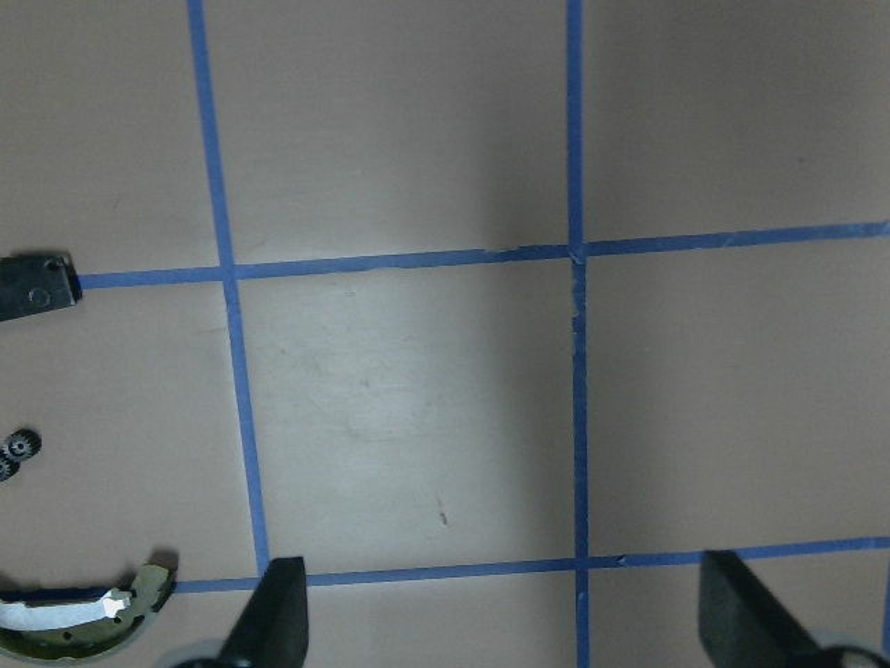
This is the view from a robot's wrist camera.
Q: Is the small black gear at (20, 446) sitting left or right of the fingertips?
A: Left.
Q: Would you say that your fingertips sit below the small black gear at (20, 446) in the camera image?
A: Yes.
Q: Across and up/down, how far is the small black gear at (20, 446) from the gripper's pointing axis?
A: Left 324mm, down 56mm.
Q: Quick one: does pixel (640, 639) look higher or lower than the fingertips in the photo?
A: Lower.
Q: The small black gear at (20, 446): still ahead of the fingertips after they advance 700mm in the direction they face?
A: No.
